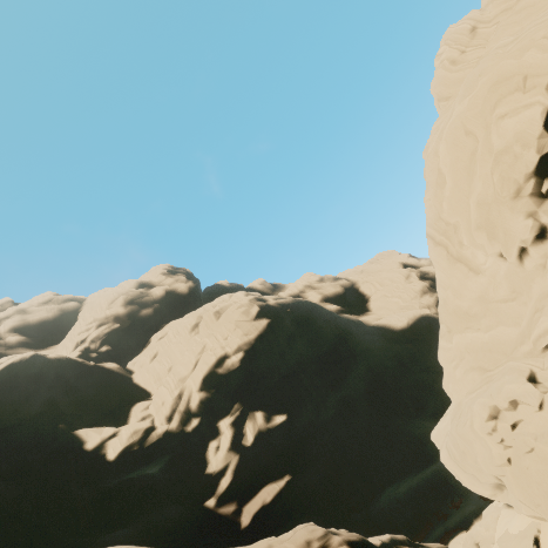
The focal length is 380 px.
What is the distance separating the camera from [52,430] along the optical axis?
152 ft

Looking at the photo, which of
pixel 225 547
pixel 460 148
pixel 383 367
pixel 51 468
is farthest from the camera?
pixel 383 367

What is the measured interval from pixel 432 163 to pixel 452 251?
268 inches

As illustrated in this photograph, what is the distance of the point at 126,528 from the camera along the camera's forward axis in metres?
36.4

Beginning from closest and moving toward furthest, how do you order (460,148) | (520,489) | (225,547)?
(520,489) < (460,148) < (225,547)

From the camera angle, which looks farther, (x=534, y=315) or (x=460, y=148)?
(x=460, y=148)

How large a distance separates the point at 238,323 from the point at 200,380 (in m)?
10.3

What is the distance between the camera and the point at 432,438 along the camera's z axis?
36.2 meters

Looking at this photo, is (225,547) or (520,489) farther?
(225,547)

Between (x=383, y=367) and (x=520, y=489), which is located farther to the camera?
(x=383, y=367)

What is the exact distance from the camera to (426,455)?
4890 cm

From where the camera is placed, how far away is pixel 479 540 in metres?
29.6

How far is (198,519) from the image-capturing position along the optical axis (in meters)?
39.0

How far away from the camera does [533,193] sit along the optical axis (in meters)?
21.9

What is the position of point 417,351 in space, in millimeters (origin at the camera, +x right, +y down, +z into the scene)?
(24048, 12922, 68919)

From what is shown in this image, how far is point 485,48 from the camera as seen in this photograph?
3416cm

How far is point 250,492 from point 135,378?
940 inches

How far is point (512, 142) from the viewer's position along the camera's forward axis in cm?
2186

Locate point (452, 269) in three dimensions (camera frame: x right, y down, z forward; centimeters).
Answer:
(1277, -51, 2886)

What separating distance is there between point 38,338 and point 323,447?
190 feet

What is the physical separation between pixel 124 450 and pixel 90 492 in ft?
17.0

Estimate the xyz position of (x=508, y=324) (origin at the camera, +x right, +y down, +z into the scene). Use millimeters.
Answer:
(14368, 2970, 25303)

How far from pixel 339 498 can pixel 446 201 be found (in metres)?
34.8
